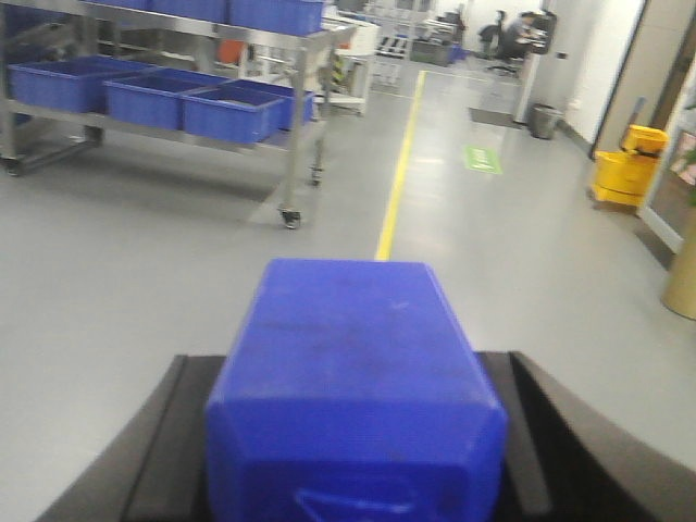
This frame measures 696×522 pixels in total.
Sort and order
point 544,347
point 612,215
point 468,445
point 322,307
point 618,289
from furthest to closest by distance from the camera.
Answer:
point 612,215, point 618,289, point 544,347, point 322,307, point 468,445

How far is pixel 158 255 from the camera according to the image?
7.050 feet

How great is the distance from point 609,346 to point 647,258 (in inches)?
37.64

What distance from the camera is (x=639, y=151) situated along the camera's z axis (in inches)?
120.70

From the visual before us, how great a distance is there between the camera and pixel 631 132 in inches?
121.38

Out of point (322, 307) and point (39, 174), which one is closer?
point (322, 307)

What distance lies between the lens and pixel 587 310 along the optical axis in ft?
7.131

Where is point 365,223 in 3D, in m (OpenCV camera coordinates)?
(0.098, -0.094, 2.691)

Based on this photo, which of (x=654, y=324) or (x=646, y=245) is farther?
(x=646, y=245)

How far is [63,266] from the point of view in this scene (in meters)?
1.984

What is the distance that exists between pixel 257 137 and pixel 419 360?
7.988 ft

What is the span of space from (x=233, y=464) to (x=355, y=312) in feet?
0.134

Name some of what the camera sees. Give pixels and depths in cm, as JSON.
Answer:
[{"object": "similar blue block", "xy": [353, 348], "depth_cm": 9.1}]

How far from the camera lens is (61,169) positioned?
2.832m

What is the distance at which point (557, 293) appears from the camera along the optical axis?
2.277 metres

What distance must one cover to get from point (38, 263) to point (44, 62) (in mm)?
1175

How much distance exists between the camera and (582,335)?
2.005 meters

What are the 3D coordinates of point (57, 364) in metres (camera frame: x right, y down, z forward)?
(-0.808, 0.344, 1.516)
